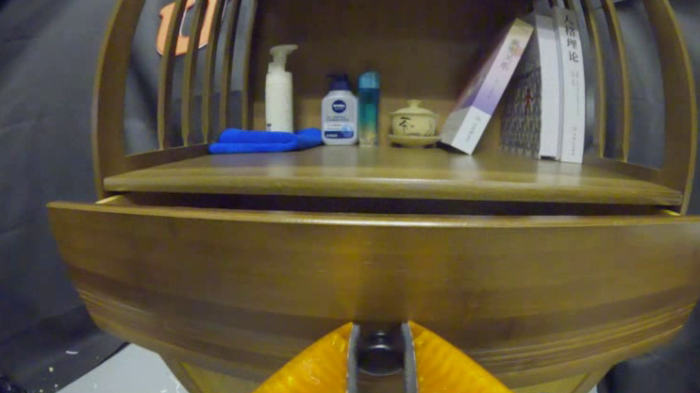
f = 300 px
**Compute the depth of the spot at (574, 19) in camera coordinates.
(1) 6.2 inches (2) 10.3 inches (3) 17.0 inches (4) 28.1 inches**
2

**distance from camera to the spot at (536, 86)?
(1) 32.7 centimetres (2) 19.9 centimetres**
1

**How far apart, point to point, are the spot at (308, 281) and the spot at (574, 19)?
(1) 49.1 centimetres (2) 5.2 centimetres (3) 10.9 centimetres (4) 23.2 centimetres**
1

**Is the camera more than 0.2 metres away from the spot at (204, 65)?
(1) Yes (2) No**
1

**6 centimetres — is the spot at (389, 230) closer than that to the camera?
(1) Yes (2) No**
2

